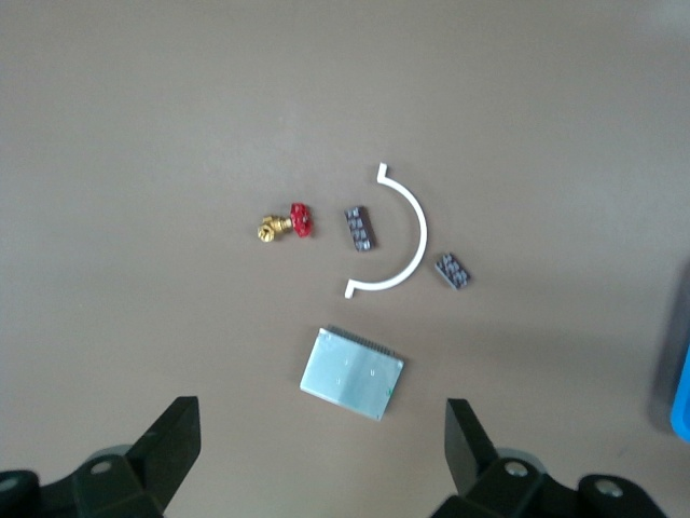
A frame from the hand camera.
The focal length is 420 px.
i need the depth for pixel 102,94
653 millimetres
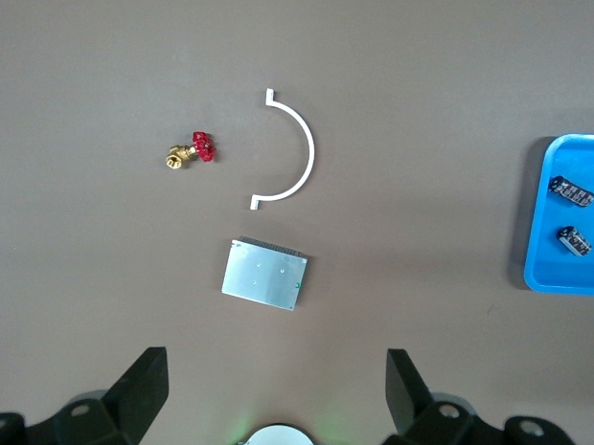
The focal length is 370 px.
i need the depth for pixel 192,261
676 millimetres
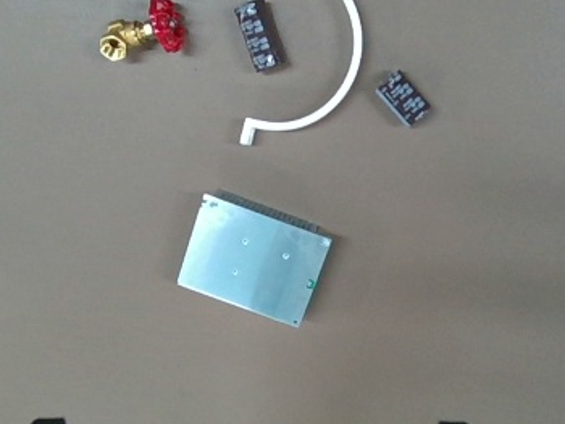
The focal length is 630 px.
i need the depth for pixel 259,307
620 millimetres
